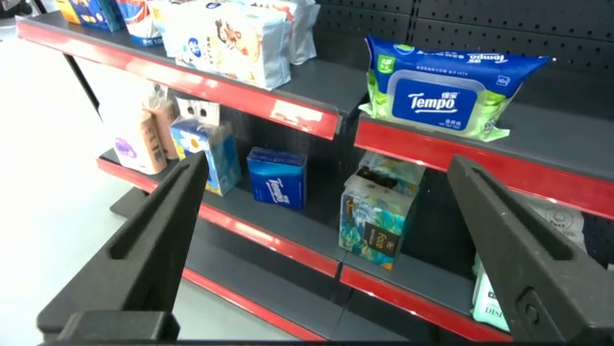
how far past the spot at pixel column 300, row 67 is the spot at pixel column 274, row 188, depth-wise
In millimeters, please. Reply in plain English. Something like 285mm.
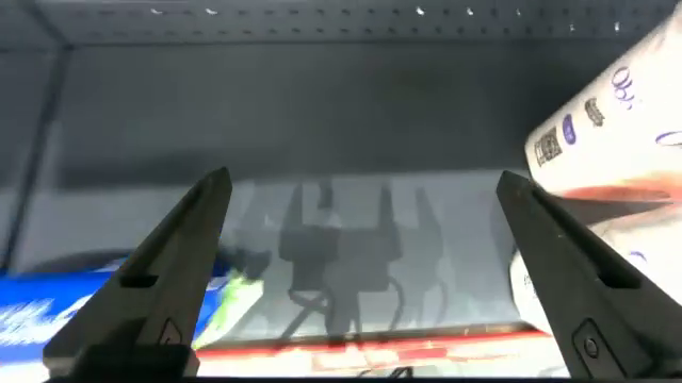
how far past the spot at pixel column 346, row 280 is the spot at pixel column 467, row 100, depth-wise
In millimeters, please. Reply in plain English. Something like 68mm.
